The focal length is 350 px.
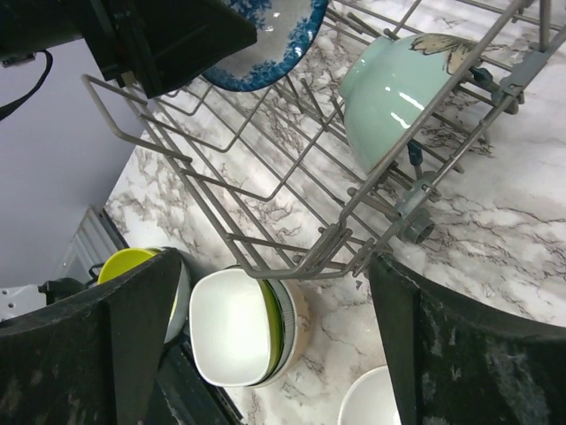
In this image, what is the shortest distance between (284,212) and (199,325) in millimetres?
163

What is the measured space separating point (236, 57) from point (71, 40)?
112 millimetres

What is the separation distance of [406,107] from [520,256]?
165 mm

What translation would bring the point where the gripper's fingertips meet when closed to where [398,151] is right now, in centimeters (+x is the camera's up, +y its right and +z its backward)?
(5.5, 6.9, -4.4)

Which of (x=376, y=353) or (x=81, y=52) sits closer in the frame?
(x=376, y=353)

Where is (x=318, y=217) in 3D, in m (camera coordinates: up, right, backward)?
(-0.003, 0.037, -0.393)

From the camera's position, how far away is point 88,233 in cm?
70.2

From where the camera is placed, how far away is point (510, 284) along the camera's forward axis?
0.278 meters

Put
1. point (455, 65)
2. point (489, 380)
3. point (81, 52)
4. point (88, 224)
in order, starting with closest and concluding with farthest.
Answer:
point (489, 380)
point (455, 65)
point (81, 52)
point (88, 224)

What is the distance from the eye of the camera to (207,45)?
0.209 meters

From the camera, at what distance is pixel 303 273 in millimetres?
220

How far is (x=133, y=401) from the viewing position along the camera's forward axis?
0.105 metres

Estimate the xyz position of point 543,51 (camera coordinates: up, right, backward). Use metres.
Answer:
(0.107, 0.170, -0.226)

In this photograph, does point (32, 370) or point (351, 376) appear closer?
point (32, 370)

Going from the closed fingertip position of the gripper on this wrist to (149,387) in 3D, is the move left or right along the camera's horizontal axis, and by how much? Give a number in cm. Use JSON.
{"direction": "left", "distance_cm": 4.1}

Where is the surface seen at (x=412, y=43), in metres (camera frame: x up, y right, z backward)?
(0.113, 0.084, -0.227)

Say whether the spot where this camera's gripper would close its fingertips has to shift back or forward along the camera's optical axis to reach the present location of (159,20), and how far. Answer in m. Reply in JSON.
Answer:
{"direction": "forward", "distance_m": 0.035}

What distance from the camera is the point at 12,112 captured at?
0.548m

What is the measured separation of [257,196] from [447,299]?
0.373 metres

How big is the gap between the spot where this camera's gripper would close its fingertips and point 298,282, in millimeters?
252

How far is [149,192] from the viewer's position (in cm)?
60.5

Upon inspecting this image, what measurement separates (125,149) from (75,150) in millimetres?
89

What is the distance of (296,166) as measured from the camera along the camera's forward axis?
41.9 centimetres

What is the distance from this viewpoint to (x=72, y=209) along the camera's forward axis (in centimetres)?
69.7

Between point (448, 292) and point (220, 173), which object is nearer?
point (448, 292)

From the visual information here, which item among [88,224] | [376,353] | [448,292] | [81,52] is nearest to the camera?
[448,292]

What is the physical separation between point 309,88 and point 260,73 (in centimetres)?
17.8
